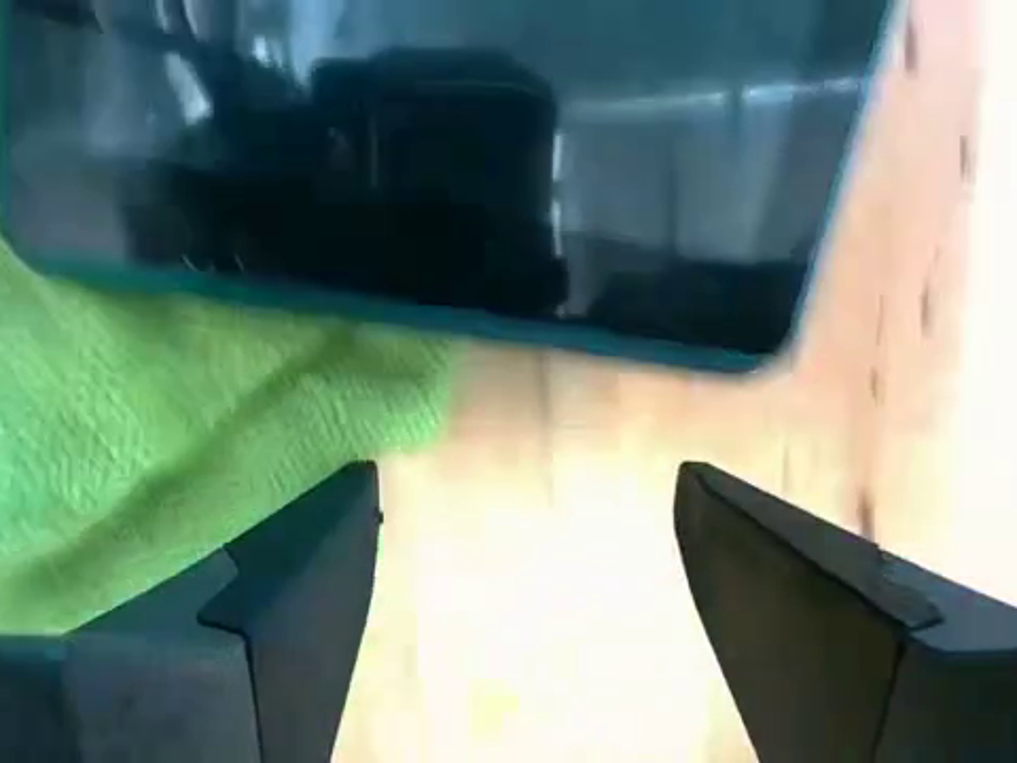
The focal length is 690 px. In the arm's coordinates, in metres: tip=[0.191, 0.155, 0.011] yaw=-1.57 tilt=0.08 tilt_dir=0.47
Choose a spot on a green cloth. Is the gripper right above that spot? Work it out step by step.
Green cloth: pixel (64, 431)
Spot straight below the gripper: (543, 453)
Error right in the picture ≈ -0.083 m
Error up in the picture ≈ 0.006 m
Picture right, in the arm's axes = (cos(yaw), sin(yaw)) = (cos(-1.57), sin(-1.57)) = (0.001, -1.000)
Picture up, in the arm's axes = (-sin(yaw), cos(yaw)) = (1.000, 0.001)
Move = error right × picture right + error up × picture up = -0.083 × (0.001, -1.000) + 0.006 × (1.000, 0.001) = (0.006, 0.083) m
New position = tip + move = (0.191, 0.155) + (0.006, 0.083) = (0.197, 0.238) m
Length of the move = √(0.006² + 0.083²) = 0.083 m
Lined up (within 0.02 m)? 0.083 ≥ 0.02, so no
